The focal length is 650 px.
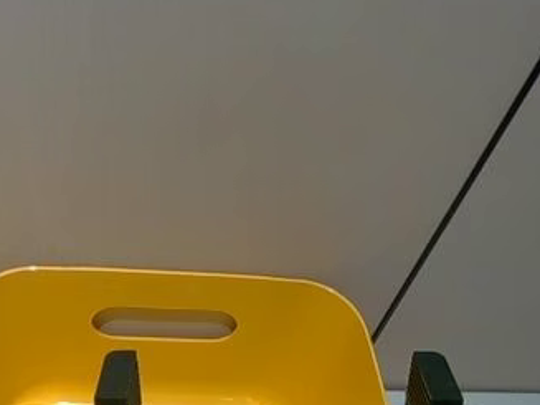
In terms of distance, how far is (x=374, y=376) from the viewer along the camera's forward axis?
32.0 cm

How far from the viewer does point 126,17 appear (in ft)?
0.745

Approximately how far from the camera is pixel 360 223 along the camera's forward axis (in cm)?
32.1

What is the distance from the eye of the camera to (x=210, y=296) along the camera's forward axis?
1.135 feet

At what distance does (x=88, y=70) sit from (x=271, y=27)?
69 millimetres

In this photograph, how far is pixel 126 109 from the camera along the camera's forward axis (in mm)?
256

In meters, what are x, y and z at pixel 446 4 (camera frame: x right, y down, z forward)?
(0.062, -0.069, 0.236)

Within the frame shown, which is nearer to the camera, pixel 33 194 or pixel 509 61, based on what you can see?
pixel 509 61

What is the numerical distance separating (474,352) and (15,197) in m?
0.302

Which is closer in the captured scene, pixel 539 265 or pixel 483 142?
pixel 483 142

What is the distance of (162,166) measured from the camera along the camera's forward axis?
28.0cm

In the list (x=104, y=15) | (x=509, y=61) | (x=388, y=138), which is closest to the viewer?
(x=104, y=15)

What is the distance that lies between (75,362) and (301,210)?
168 mm

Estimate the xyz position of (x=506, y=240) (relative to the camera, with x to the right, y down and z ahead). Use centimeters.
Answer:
(12.1, 2.0, 34.0)

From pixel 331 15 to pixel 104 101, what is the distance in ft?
0.299

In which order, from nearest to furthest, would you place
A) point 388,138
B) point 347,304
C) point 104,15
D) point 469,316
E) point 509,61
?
point 104,15
point 509,61
point 388,138
point 347,304
point 469,316

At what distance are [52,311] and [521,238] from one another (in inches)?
9.74

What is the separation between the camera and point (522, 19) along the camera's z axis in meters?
0.243

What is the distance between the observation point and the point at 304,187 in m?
0.298

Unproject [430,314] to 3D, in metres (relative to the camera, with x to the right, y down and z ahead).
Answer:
(0.095, 0.067, 0.387)

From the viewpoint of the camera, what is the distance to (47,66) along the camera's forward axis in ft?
0.781

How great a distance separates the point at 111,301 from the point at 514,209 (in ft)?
0.686
